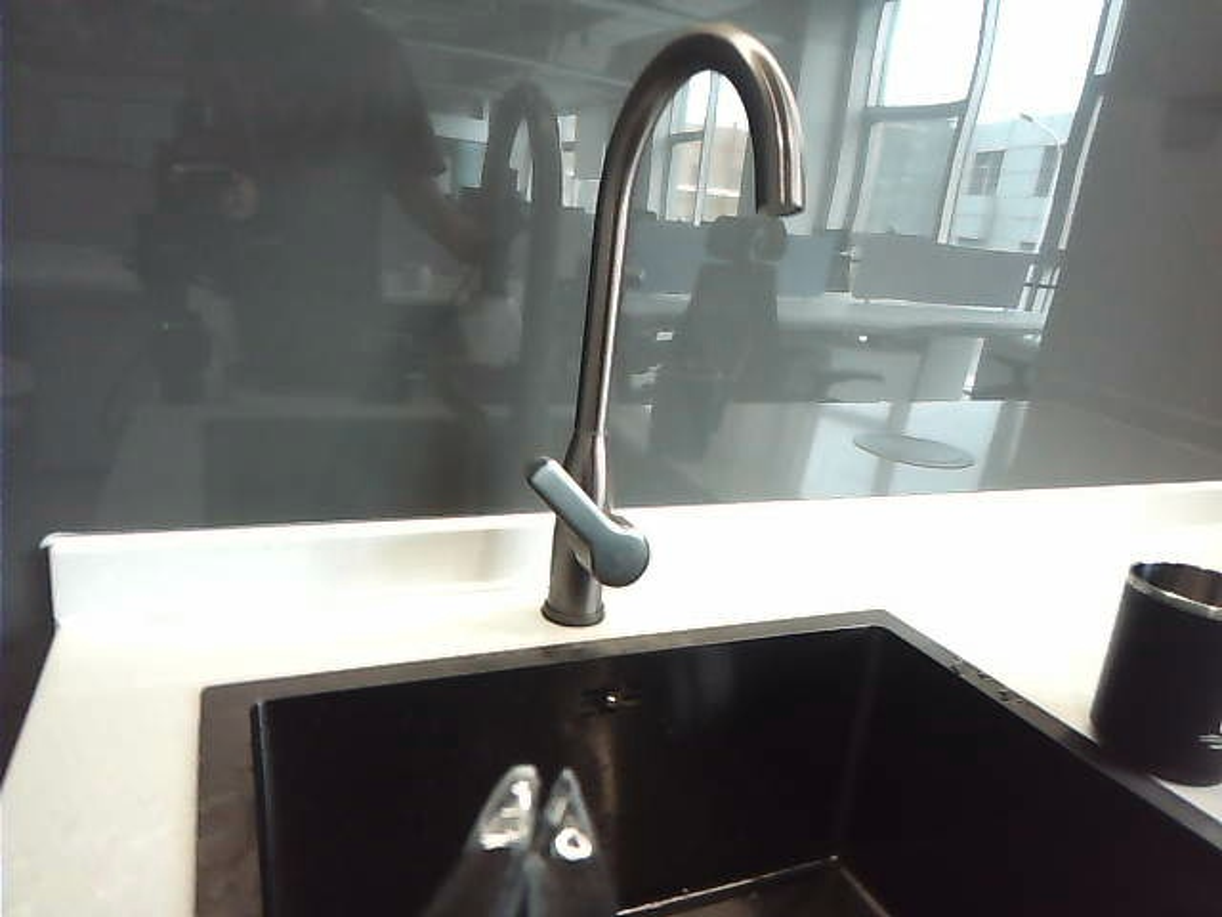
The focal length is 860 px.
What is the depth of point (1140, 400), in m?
0.96
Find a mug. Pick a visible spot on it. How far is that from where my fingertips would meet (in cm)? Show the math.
Where the fingertips would meet: at (542, 808), depth ≈ 9.5 cm
Mug: at (1165, 667), depth ≈ 50.5 cm
Forward = object depth - fingertip depth = 50.5 - 9.5 = 41.0 cm
Right of the fingertips ≈ 32.1 cm
Down from the fingertips ≈ 8.2 cm
Distance = sqrt(forward^2 + right^2 + down^2) = sqrt(41.0^2 + 32.1^2 + 8.2^2) = 52.7 cm
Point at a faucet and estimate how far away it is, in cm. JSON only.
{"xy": [590, 440], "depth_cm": 59.9}
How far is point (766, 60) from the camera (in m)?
0.42
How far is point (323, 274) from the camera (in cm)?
58.2
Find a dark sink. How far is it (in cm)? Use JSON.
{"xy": [764, 746], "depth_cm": 63.9}
